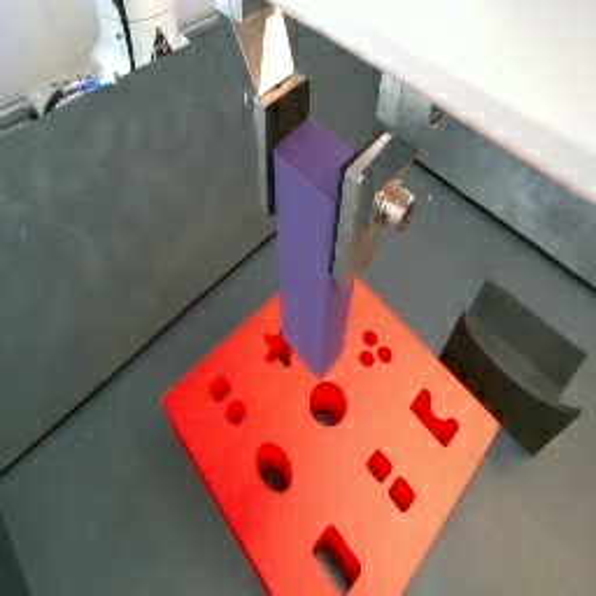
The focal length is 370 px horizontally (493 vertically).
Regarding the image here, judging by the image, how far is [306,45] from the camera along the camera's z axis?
540 mm

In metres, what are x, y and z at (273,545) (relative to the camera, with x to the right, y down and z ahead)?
(-0.014, 0.145, 0.286)

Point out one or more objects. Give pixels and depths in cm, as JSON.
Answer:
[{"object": "bar", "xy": [315, 252], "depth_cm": 15.1}, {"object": "block", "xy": [334, 448], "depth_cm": 32.4}]

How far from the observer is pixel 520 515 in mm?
349

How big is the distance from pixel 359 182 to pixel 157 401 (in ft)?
1.118

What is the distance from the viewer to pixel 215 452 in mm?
319

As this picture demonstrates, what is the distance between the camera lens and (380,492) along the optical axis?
0.308 meters

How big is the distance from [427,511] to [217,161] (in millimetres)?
370

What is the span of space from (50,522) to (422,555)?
1.079 ft

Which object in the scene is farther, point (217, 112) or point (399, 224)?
point (217, 112)

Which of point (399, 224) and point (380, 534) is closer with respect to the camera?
point (399, 224)

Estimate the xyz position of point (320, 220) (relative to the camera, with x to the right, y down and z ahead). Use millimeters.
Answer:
(11, -23, 139)

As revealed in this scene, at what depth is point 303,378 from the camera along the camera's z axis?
0.356m

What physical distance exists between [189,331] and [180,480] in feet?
0.434

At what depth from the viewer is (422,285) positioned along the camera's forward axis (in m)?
0.482

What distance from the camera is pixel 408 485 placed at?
31.2 centimetres

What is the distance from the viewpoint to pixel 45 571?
0.314 meters

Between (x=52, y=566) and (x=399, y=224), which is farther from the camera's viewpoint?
(x=52, y=566)
